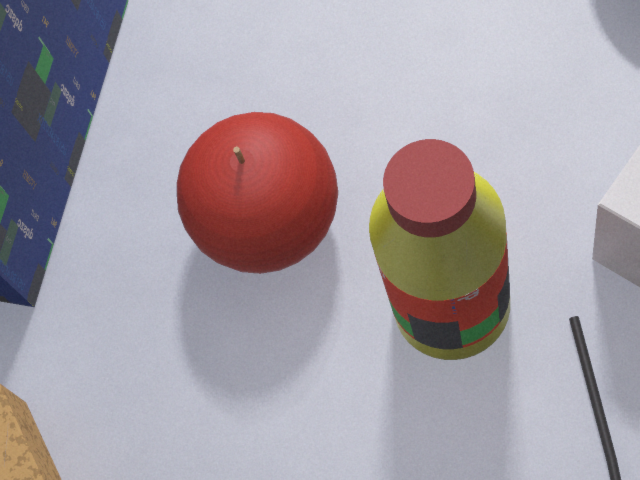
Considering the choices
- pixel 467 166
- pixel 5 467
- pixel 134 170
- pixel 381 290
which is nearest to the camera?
pixel 467 166

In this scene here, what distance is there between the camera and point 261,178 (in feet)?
1.675

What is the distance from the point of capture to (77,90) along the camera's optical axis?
0.581 meters

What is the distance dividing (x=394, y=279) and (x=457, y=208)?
0.050 meters

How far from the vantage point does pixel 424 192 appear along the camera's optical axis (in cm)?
42.8

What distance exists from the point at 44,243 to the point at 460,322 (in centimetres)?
19.2

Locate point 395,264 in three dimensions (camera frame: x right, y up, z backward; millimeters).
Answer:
(26, -8, -455)

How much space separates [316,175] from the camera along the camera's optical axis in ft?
1.706

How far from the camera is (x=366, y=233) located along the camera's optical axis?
560 millimetres

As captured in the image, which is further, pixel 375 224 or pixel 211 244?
pixel 211 244

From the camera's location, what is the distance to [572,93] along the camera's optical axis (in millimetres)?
570

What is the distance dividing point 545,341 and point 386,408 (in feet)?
0.228

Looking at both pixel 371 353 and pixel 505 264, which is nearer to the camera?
pixel 505 264

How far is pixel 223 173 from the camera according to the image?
513 mm

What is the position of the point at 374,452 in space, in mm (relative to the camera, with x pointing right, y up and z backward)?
(22, -85, -525)

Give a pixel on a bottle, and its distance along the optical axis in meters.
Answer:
[442, 251], 0.443 meters

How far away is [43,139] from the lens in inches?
21.84
